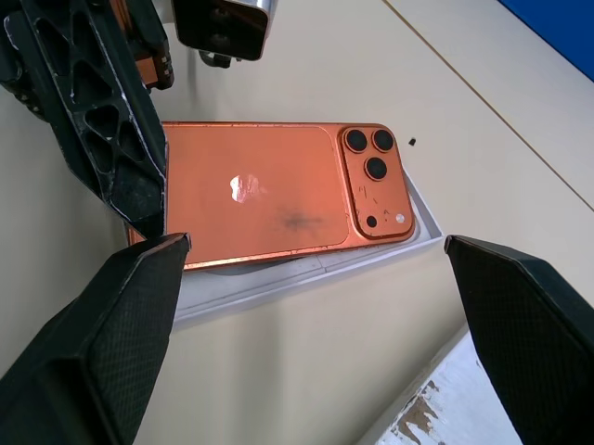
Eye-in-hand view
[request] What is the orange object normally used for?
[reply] It is normally used for making calls, sending messages and taking photographs.
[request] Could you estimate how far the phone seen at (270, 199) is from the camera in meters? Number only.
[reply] 0.181
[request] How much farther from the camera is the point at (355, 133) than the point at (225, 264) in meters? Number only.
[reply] 0.043
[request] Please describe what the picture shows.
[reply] The picture shows an orange smartphone lying face down on a shallow pale tray on an off-white surface, with black gripper parts visible around it.
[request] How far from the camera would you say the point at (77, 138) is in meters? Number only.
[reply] 0.089
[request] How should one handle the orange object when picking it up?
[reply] Grip its edges gently, avoiding the lenses.
